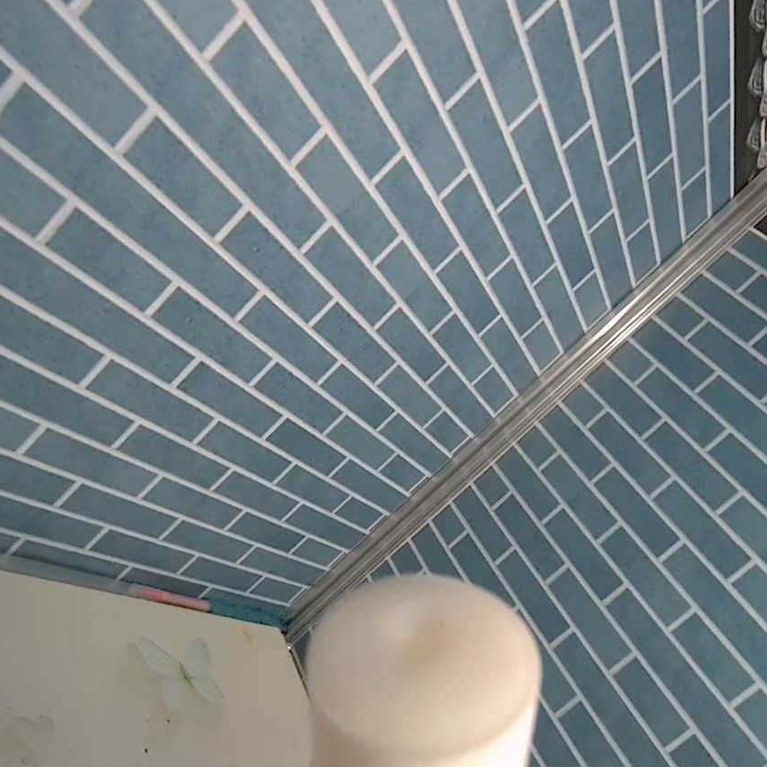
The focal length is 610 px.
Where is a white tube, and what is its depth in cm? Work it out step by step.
Position in the image: (422, 676)
Opposite edges: (311, 764), (526, 764)
Span in the image = 526 - 311 = 215 px
Actual span ≈ 2.2 cm
Depth = focal length * actual span / span in the image = 610 * 2.2 / 215 = 6.2 cm
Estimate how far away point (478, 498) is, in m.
0.858
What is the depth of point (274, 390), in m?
0.620
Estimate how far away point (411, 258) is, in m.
0.594
